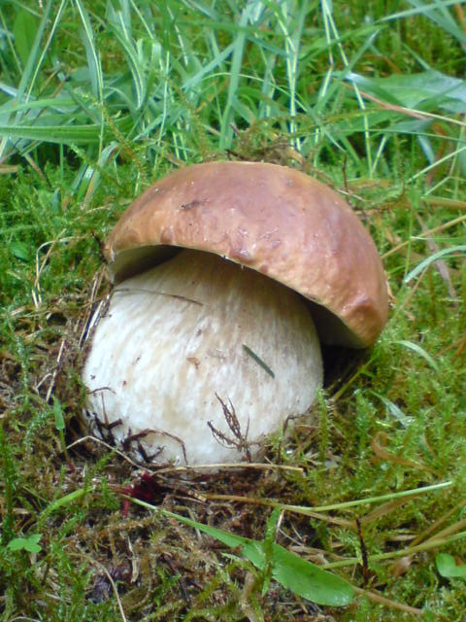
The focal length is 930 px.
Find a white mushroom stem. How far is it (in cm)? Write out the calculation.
Pixel: (200, 360)
Endpoints: (87, 385), (316, 336)
Size in pixels = sqrt((316 - 87)^2 + (385 - 336)^2) = 234 px
Real size: about 8.9 cm
Depth = focal length * real size / size in pixels = 930 * 8.9 / 234 = 35.4 cm
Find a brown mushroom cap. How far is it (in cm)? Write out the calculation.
Pixel: (264, 238)
Endpoints: (142, 195), (384, 281)
Size in pixels = sqrt((384 - 142)^2 + (281 - 195)^2) = 257 px
Real size: about 8.9 cm
Depth = focal length * real size / size in pixels = 930 * 8.9 / 257 = 32.2 cm
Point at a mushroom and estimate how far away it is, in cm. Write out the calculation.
Pixel: (225, 308)
Endpoints: (120, 442), (327, 189)
Size in pixels = sqrt((327 - 120)^2 + (442 - 189)^2) = 327 px
Real size: about 12.1 cm
Depth = focal length * real size / size in pixels = 930 * 12.1 / 327 = 34.4 cm
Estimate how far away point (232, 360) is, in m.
0.348
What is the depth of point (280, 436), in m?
0.344
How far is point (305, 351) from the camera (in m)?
0.367
